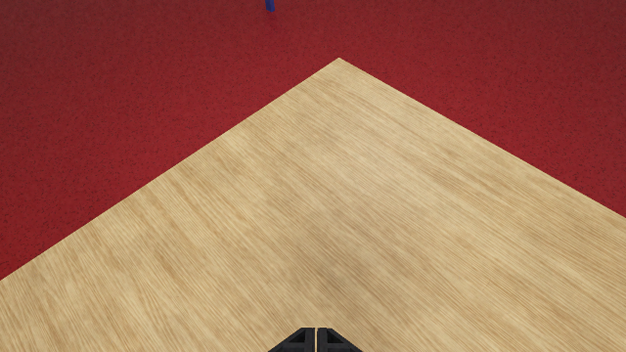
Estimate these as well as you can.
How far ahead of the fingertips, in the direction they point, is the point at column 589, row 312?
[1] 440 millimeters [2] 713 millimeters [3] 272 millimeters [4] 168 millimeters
3
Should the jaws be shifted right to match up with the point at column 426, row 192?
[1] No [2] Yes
2
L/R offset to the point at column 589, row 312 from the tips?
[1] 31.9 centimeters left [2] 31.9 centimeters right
2
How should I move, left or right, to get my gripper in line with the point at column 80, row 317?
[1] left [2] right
1
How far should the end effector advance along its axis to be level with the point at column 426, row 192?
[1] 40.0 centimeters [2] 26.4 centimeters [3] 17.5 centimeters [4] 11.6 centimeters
1
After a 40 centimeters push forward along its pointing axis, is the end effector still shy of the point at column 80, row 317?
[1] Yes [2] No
2
